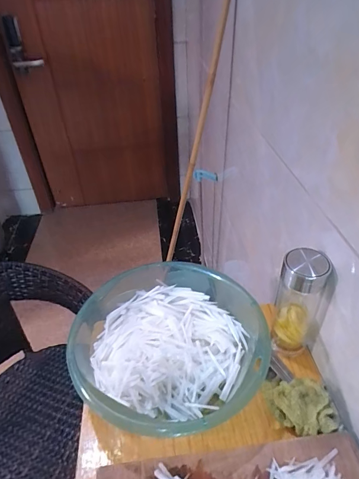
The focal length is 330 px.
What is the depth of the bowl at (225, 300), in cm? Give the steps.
Opposite edges: (66, 349), (270, 349)
Actual size: about 33.8 cm
Size in the image = 270 - 66 = 204 px
Distance from the camera = focal length * actual size / size in the image = 330 * 33.8 / 204 = 54.7 cm
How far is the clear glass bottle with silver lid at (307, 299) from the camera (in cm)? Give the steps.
Opposite edges: (311, 248), (292, 353)
Actual size: about 17.7 cm
Size in the image = sqrt((311 - 292)^2 + (353 - 248)^2) = 107 px
Distance from the camera = focal length * actual size / size in the image = 330 * 17.7 / 107 = 54.6 cm
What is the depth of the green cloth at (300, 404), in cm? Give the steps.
Opposite edges: (267, 406), (333, 406)
Actual size: about 10.0 cm
Size in the image = 333 - 267 = 66 px
Distance from the camera = focal length * actual size / size in the image = 330 * 10.0 / 66 = 50.0 cm
